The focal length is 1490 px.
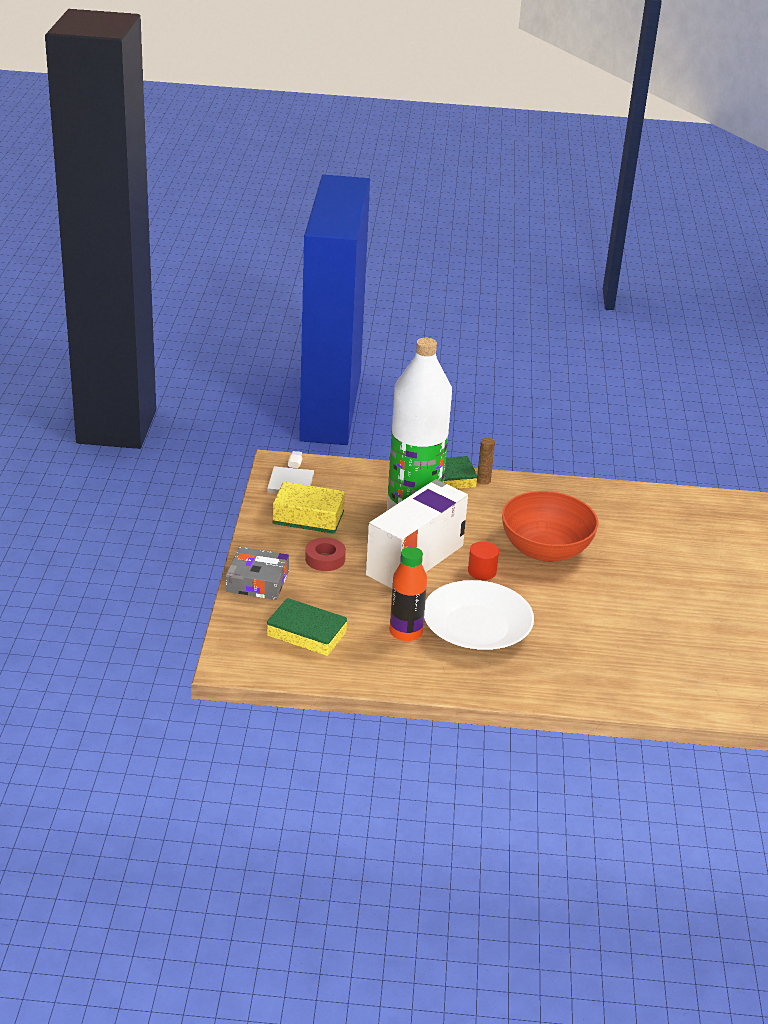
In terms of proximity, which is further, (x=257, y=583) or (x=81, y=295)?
(x=81, y=295)

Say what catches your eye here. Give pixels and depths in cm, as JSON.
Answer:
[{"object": "cylinder", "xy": [485, 461], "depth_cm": 246.0}, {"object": "bottle", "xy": [408, 596], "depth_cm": 209.2}]

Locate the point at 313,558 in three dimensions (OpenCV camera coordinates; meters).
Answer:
(-0.107, 0.070, 2.258)

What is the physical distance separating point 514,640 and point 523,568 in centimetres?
20.4

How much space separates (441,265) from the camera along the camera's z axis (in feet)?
16.918

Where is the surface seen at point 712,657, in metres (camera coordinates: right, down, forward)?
(0.472, 0.209, 2.142)

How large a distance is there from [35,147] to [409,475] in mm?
4056

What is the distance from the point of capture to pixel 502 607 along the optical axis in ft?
7.217

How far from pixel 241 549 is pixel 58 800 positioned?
3.319 feet

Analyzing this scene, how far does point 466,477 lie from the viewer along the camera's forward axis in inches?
96.82

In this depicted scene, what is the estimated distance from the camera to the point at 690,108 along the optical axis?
658.3cm

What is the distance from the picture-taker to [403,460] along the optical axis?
230.4 cm

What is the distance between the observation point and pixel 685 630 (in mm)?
2191

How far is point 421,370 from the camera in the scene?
2.232 metres

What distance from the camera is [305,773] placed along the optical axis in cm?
309.0

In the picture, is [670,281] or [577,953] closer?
[577,953]

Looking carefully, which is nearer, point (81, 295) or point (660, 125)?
point (81, 295)

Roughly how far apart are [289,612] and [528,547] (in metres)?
0.389
